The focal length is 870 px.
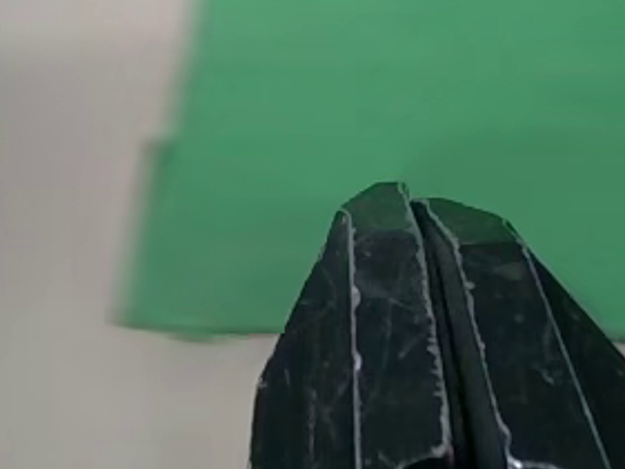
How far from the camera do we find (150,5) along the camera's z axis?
0.417 ft

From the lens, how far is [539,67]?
0.112 m

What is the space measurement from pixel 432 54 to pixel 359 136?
0.016m

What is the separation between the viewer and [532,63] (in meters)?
0.113

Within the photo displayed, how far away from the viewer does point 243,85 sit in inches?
4.60

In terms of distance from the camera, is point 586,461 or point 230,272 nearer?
point 586,461

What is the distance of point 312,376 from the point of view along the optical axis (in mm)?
69

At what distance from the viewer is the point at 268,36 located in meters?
0.120

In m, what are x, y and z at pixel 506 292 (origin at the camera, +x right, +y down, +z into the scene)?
(0.016, 0.005, 0.072)

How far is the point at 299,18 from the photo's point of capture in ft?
0.395

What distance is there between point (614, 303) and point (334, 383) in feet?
0.148

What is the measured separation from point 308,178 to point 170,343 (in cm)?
2.5

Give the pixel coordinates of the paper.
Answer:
(379, 32)

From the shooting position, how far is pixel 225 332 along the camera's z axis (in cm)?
10.2

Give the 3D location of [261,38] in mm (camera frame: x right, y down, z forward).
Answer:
(-7, -27, 120)
